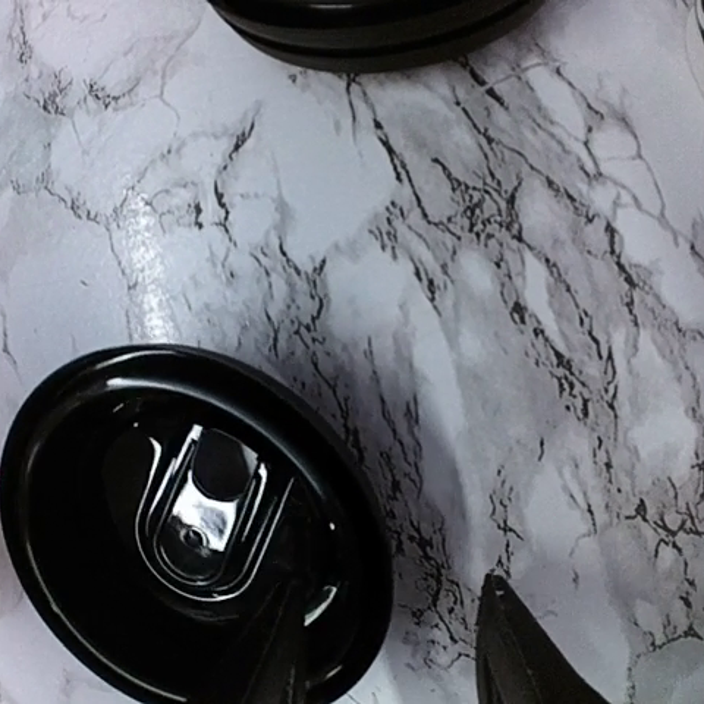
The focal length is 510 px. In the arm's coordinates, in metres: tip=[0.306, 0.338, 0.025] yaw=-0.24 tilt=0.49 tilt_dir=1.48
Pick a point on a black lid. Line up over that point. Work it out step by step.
Black lid: pixel (173, 490)
Going straight down, the gripper lands at: (391, 605)
Offset right in the image ≈ -0.049 m
Offset up in the image ≈ 0.021 m
Image right, in the arm's axes = (cos(yaw), sin(yaw)) = (cos(-0.24), sin(-0.24)) = (0.971, -0.238)
Image up, in the arm's axes = (-sin(yaw), cos(yaw)) = (0.238, 0.971)
Move = offset right * image right + offset up * image up = -0.049 * (0.971, -0.238) + 0.021 * (0.238, 0.971) = (-0.043, 0.032) m
Target = tip + move = (0.306, 0.338) + (-0.043, 0.032) = (0.263, 0.370) m
Length of the move = sqrt((-0.043)^2 + 0.032^2) = 0.054 m
Lined up already (within 0.02 m)? 0.054 >= 0.02, so no
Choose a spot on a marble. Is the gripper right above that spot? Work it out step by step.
Marble: pixel (571, 321)
Going straight down, the gripper lands at: (391, 605)
Offset right in the image ≈ 0.039 m
Offset up in the image ≈ 0.057 m
Image right, in the arm's axes = (cos(yaw), sin(yaw)) = (cos(-0.24), sin(-0.24)) = (0.971, -0.238)
Image up, in the arm's axes = (-sin(yaw), cos(yaw)) = (0.238, 0.971)
Move = offset right * image right + offset up * image up = 0.039 * (0.971, -0.238) + 0.057 * (0.238, 0.971) = (0.051, 0.046) m
Target = tip + move = (0.306, 0.338) + (0.051, 0.046) = (0.357, 0.384) m
Length of the move = sqrt(0.051^2 + 0.046^2) = 0.069 m
Lined up (within 0.02 m)? 0.069 >= 0.02, so no
